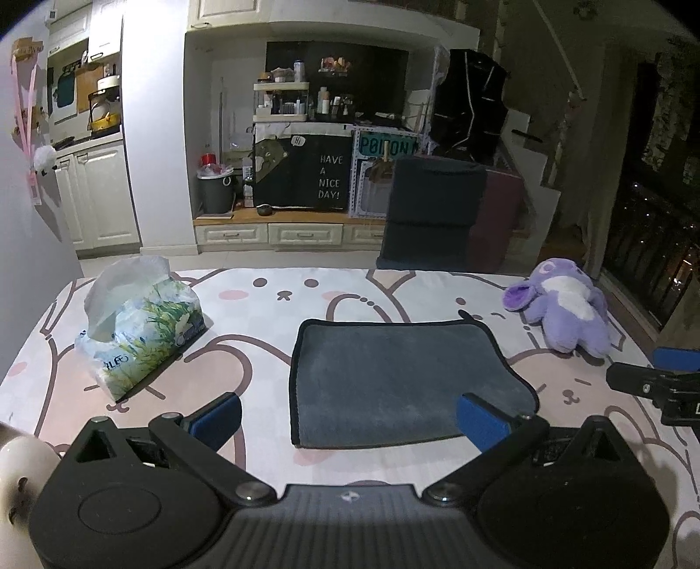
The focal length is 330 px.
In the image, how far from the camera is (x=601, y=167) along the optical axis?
201.3cm

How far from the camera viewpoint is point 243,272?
568 millimetres

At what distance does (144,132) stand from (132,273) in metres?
1.84

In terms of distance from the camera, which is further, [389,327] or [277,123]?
[277,123]

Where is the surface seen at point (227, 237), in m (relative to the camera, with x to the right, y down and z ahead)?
(-0.807, -0.546, 2.020)

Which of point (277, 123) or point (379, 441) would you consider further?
point (277, 123)

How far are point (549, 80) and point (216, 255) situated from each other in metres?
2.61

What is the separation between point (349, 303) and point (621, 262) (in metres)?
2.99

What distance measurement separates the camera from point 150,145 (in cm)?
153.4

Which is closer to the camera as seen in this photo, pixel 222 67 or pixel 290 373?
pixel 290 373

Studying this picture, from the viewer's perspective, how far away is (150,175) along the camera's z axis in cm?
165.6

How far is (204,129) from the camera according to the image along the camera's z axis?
178.3 centimetres

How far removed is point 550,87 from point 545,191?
31.69 inches

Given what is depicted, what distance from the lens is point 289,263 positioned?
6.612 feet

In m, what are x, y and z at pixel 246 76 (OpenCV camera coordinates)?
(-0.701, -1.668, 1.713)

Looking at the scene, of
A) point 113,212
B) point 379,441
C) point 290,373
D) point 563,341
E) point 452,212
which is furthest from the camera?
point 113,212

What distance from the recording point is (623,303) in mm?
2077

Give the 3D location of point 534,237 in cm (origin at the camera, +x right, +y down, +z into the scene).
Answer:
(147.4, -65.0, 223.9)

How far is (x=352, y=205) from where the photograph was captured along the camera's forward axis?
201.3 cm

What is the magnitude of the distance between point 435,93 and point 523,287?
61.75 inches

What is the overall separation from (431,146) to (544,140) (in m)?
0.90

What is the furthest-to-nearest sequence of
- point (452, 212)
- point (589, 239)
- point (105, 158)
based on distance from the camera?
point (589, 239) > point (105, 158) > point (452, 212)

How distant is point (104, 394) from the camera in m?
0.33
